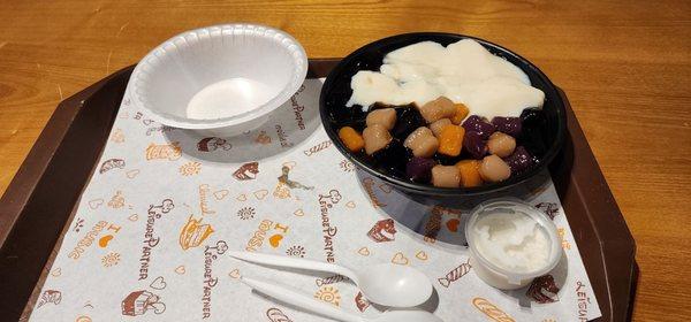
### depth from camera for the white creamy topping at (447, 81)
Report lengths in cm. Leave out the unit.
42

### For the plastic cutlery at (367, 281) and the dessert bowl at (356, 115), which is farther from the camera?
dessert bowl

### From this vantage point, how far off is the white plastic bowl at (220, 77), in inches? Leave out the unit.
19

